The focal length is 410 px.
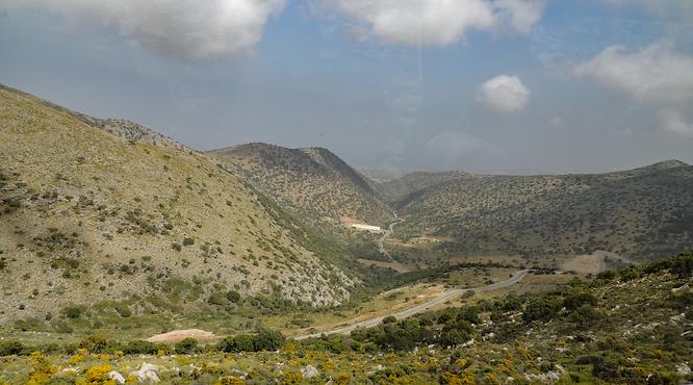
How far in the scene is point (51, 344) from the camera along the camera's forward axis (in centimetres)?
2847

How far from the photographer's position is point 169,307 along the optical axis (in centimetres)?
5012

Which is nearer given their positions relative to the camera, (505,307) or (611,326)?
(611,326)

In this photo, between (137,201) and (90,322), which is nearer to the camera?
(90,322)

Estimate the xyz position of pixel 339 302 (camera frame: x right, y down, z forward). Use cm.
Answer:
(-124, 2009, 7412)

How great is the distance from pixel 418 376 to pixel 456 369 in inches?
87.0

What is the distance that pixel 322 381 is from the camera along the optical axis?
21.0 meters

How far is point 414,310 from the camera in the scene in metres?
55.8

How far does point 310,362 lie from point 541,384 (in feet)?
42.2

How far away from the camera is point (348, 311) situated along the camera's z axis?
61375 millimetres

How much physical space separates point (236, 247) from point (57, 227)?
83.5 ft

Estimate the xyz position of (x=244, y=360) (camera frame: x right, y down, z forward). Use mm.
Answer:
(-6141, 10068, 24266)

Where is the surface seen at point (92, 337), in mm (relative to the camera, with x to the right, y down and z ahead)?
(-18138, 10349, 28875)

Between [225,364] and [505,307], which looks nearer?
[225,364]

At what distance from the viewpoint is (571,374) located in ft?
68.2

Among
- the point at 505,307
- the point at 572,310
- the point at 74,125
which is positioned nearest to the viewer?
the point at 572,310

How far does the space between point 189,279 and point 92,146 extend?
31.3 meters

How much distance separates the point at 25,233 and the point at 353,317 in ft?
138

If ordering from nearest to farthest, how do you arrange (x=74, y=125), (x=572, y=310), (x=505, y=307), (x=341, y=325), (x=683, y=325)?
(x=683, y=325) → (x=572, y=310) → (x=505, y=307) → (x=341, y=325) → (x=74, y=125)

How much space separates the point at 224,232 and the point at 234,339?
41.7 metres

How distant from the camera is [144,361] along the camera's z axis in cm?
2175

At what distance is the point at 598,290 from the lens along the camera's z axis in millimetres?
35969

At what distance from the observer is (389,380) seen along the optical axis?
21.2 meters
